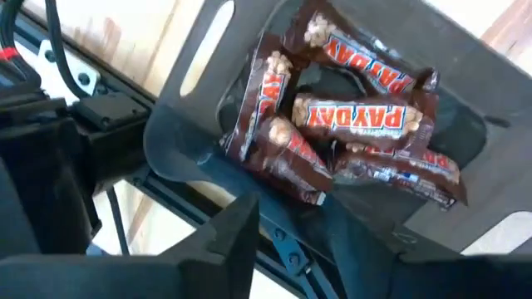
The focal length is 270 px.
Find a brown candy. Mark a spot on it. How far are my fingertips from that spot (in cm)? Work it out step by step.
Where the fingertips would meet: at (293, 199), depth ≈ 11.0 cm
Brown candy: at (322, 37), depth ≈ 14.8 cm
Ahead = object depth − fingertip depth = 14.8 − 11.0 = 3.8 cm
Right of the fingertips ≈ 2.0 cm
Down from the fingertips ≈ -8.2 cm
Distance = √(ahead² + right² + down²) = √(3.8² + 2.0² + (-8.2)²) = 9.3 cm
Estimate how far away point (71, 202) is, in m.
0.123
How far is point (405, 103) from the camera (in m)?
0.142
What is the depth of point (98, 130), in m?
0.166
